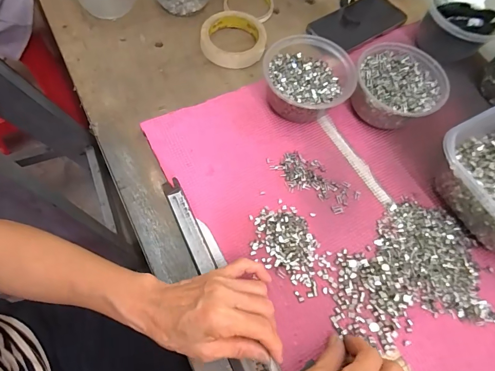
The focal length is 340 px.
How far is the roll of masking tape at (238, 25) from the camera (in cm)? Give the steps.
Edges: (199, 40), (266, 40)
Physical size ≈ 10.2 cm
Size in pixels = 266 − 199 = 67 px
Distance = focal length × physical size ÷ size in pixels = 340 × 10.2 ÷ 67 = 51.8 cm
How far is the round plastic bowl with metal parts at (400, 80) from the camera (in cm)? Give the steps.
Edges: (349, 98), (448, 98)
Physical size ≈ 13.3 cm
Size in pixels = 448 − 349 = 99 px
Distance = focal length × physical size ÷ size in pixels = 340 × 13.3 ÷ 99 = 45.7 cm
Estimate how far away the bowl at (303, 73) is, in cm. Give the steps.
Edges: (263, 78), (357, 78)
Physical size ≈ 12.6 cm
Size in pixels = 357 − 263 = 94 px
Distance = focal length × physical size ÷ size in pixels = 340 × 12.6 ÷ 94 = 45.6 cm
